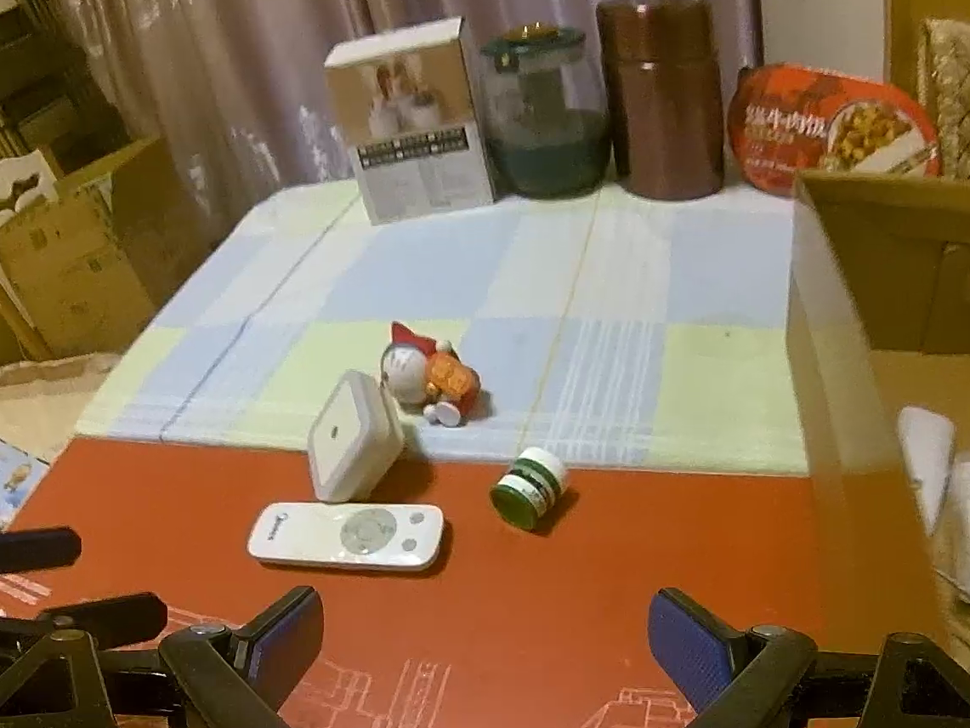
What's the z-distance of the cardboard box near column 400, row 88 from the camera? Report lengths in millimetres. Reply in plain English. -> The camera sees the cardboard box near column 400, row 88 at a depth of 525 millimetres.
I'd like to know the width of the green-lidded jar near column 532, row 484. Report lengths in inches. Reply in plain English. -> A gripper closing on the green-lidded jar near column 532, row 484 needs an opening of about 1.2 inches.
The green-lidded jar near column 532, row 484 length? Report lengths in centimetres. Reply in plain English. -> The true length of the green-lidded jar near column 532, row 484, not its pixel size, is 4.3 centimetres.
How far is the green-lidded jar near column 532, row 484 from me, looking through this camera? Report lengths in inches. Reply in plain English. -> From where the picture was taken, the green-lidded jar near column 532, row 484 is about 12.9 inches away.
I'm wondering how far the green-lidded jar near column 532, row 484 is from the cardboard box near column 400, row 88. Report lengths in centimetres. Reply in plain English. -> In the real scene, the cardboard box near column 400, row 88 and the green-lidded jar near column 532, row 484 are separated by 41.8 centimetres, point to point.
